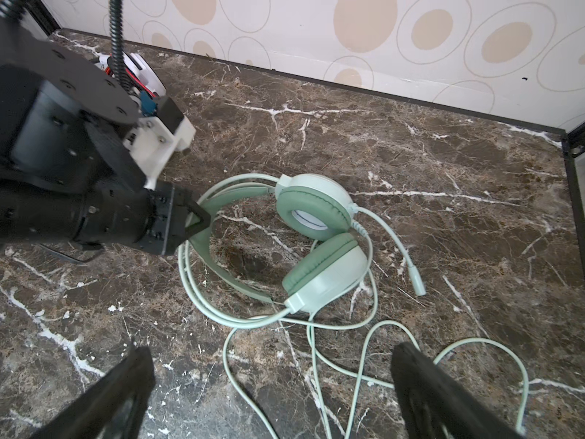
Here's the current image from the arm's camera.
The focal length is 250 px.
Input: Find the depth of point (280, 14). I need it in centimetres.
Output: 45.4 cm
Input: Tell me the distance between the camera and point (103, 114). I need it in centimetres.
Output: 13.4 cm
Input: Determine whether the back wall at (417, 57) is located at a distance greater than 23 cm from the camera.
Output: Yes
Input: Depth reading at point (48, 381) (centimetres)?
Output: 28.8 cm
Input: How far from the camera would you say point (256, 140) is (centimetres)?
Output: 44.1 cm
